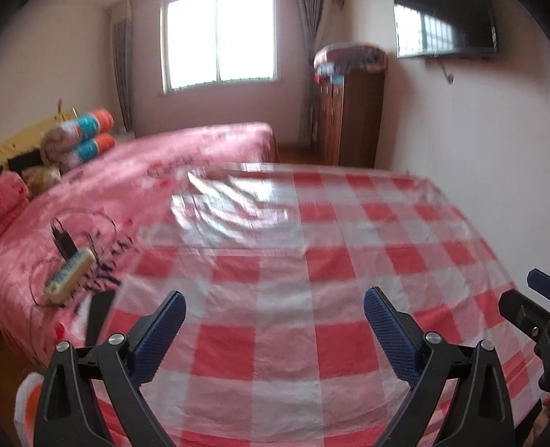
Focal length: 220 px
| the spot at pixel (206,255) depth (from camera) | 27.6 cm |
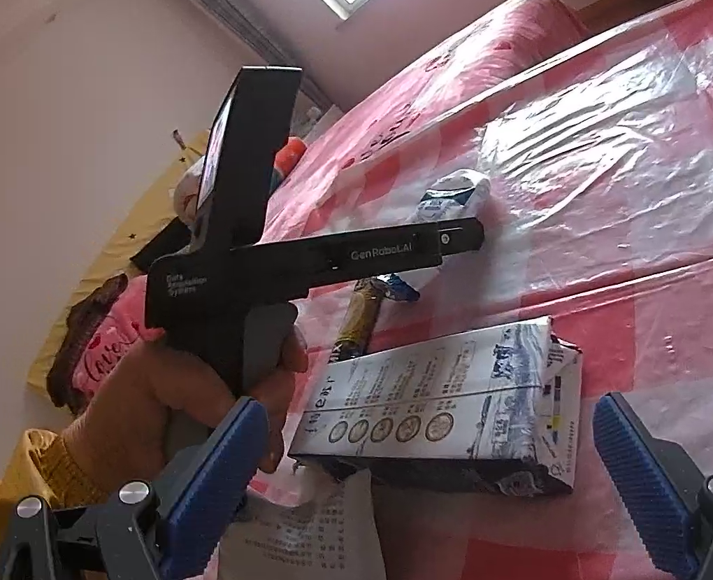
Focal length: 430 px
| the spot at pixel (676,460) depth (from camera) | 6.7 cm |
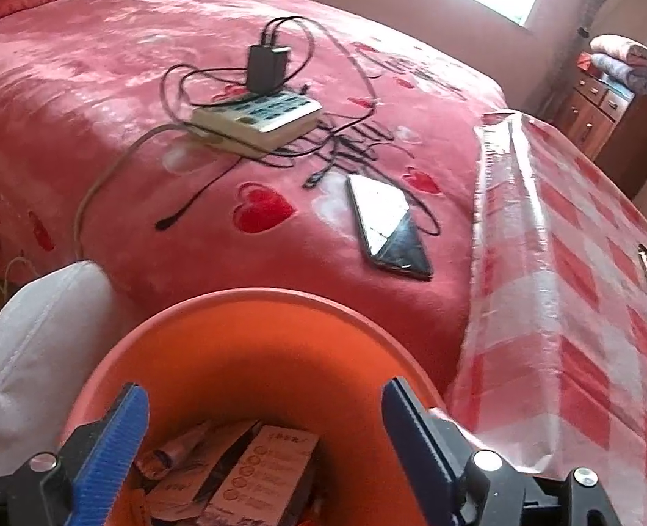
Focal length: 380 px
| the spot at pixel (395,86) depth (from camera) | 71.2 cm |
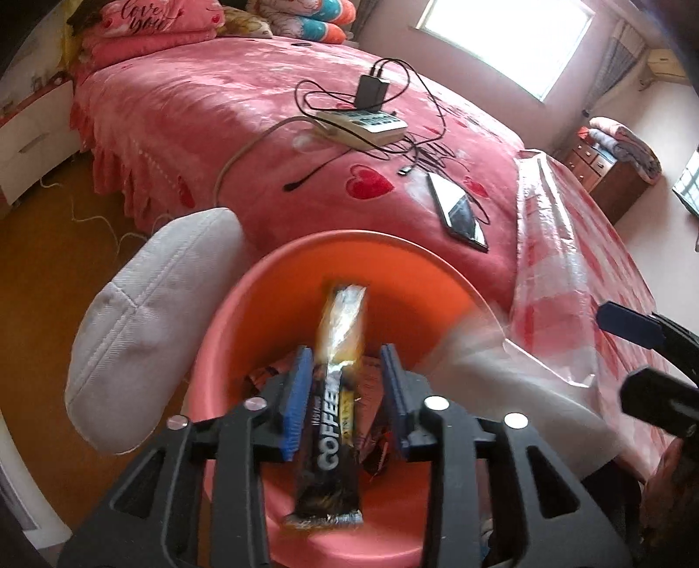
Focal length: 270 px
| the spot at pixel (332,203) depth (from camera) | 26.9 cm |
